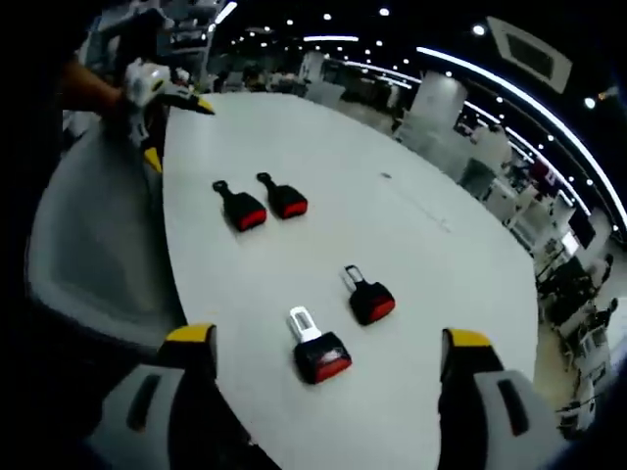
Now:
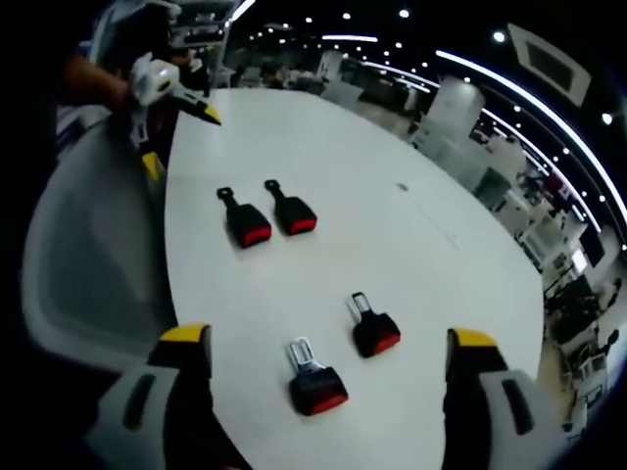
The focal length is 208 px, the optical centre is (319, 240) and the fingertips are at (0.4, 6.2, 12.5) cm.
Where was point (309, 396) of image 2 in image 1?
[314, 364]
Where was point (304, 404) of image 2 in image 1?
[308, 373]
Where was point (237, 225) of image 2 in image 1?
[234, 211]
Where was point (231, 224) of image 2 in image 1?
[228, 210]
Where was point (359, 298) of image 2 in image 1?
[351, 270]
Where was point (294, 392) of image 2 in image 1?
[298, 359]
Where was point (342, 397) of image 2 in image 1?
[345, 361]
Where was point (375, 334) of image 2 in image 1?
[371, 302]
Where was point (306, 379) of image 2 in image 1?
[308, 346]
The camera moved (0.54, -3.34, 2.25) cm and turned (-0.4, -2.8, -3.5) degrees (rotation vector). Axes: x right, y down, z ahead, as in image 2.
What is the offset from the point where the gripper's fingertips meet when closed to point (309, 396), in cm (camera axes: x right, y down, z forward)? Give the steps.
In image 1: (314, 364)
Lens distortion: too large to triangulate
Estimated depth: about 15.6 cm
Right of the camera: about -0.9 cm
Down from the camera: about 14.8 cm
From the fingertips = (right, down, depth) - fingertips = (-0.9, 14.8, 15.6) - (0.4, 6.2, 12.5) = (-1.3, 8.6, 3.1) cm
Between the fingers? no
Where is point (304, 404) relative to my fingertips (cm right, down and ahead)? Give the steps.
In image 1: (308, 373)
Lens distortion: too large to triangulate
Estimated depth: about 15.3 cm
Right of the camera: about -1.5 cm
Down from the camera: about 15.8 cm
From the fingertips = (right, down, depth) - fingertips = (-1.5, 15.8, 15.3) - (0.4, 6.2, 12.5) = (-1.9, 9.6, 2.8) cm
Between the fingers? no
